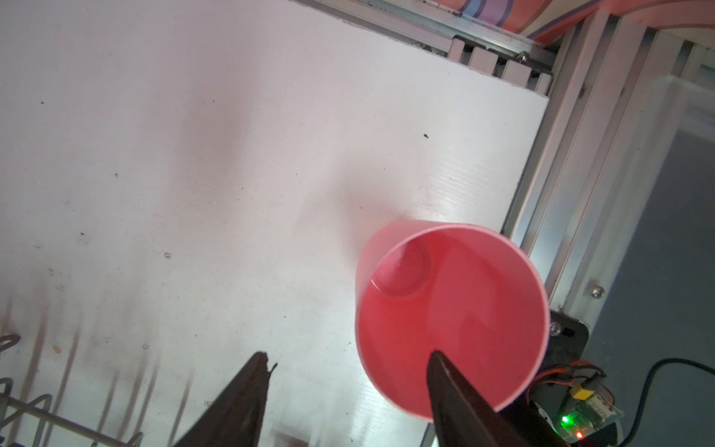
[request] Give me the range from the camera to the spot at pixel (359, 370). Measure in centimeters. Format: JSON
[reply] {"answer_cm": 20.9}
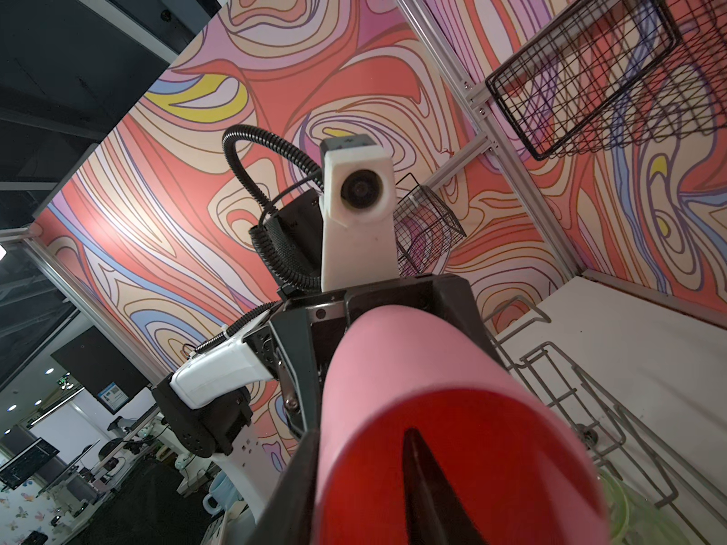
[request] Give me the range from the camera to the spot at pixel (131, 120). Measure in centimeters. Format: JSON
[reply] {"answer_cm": 68.7}
